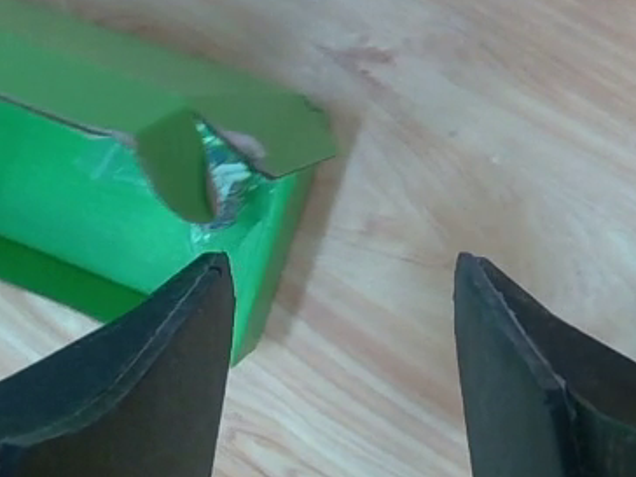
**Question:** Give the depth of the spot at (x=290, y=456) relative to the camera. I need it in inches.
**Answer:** About 10.0 in.

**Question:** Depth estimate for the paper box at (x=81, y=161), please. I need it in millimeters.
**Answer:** It's 256 mm away.

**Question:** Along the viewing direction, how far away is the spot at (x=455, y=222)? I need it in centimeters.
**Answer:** Looks like 23.1 cm.

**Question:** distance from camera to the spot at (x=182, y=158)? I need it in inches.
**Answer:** The camera is 5.3 in from the spot at (x=182, y=158).

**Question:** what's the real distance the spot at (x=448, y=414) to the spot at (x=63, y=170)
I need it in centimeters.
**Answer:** Roughly 15.1 cm in a straight line.

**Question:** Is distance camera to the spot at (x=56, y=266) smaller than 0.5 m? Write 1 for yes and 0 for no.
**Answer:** 1

